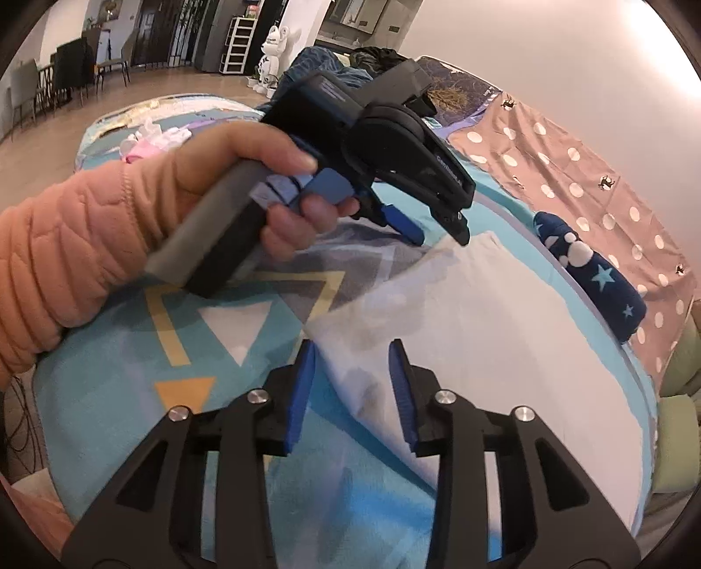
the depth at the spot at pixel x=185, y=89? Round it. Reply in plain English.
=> 203 cm.
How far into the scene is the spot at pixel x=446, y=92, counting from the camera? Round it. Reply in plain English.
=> 105 cm from the camera.
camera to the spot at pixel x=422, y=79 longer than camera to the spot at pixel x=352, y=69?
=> nope
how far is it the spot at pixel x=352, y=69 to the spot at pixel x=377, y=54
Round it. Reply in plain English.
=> approx 35 cm
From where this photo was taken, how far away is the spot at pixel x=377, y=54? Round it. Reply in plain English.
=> Looks like 93 cm.
